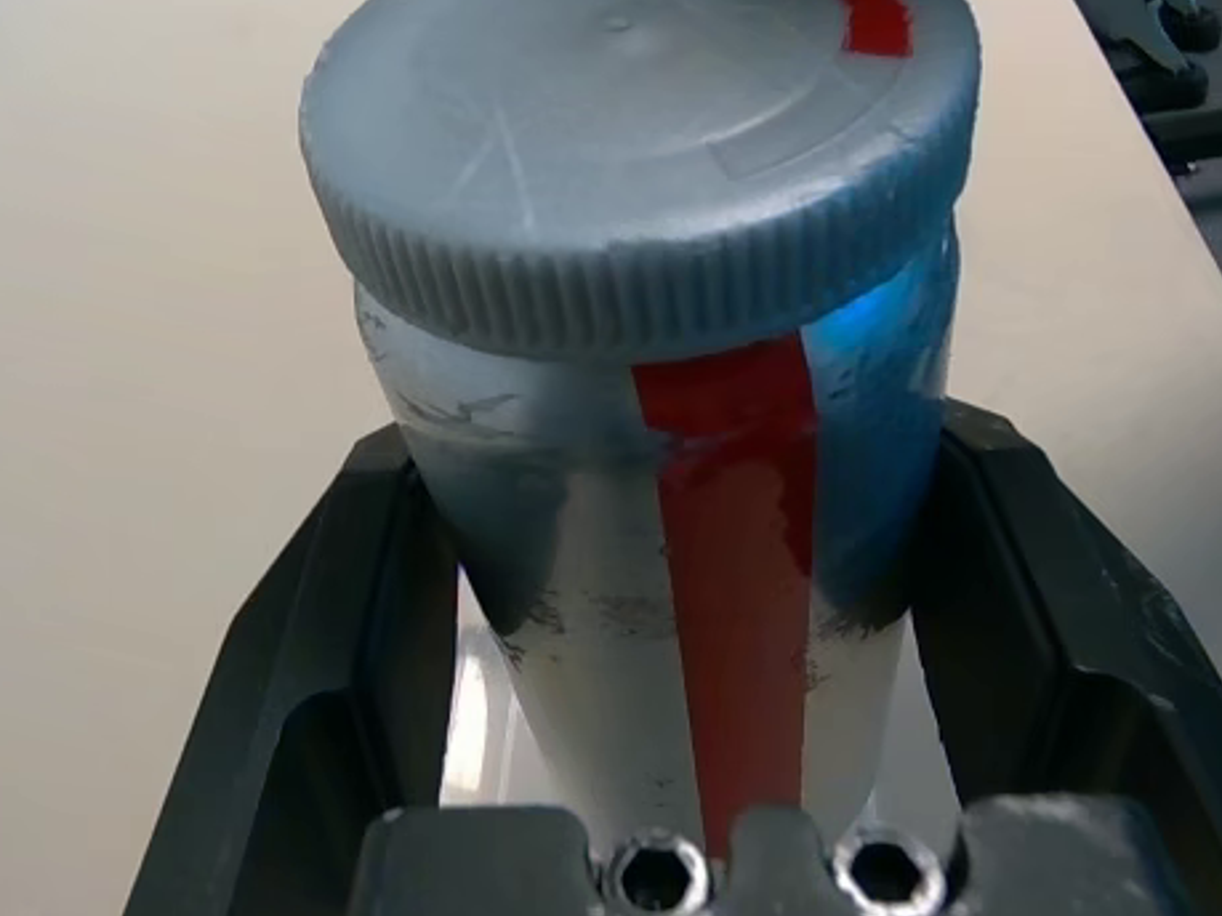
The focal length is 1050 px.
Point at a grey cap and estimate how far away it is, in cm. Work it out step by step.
Pixel: (637, 129)
Endpoints: (302, 130), (970, 130)
Size in pixels = 970 - 302 = 668 px
Real size ≈ 5.5 cm
Distance = focal length · real size / size in pixels = 1050 · 5.5 / 668 = 8.6 cm
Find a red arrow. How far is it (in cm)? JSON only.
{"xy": [879, 22], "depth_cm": 8.8}
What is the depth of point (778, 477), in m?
0.092
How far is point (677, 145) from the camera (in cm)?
8.0
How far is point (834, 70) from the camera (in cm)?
8.4
